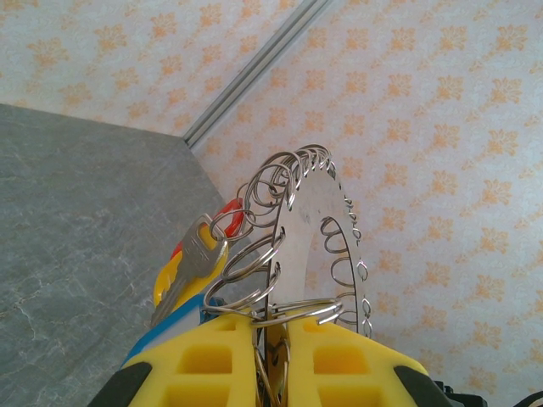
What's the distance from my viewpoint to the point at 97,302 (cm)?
Looks like 41.6 cm.
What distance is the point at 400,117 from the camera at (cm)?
Roughly 69.7 cm.
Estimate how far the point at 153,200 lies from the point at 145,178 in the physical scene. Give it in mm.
The distance is about 57 mm.
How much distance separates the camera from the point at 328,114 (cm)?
76.2 cm, roughly.
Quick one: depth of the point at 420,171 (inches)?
Somewhere near 27.0 in.
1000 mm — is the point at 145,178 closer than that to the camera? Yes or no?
yes
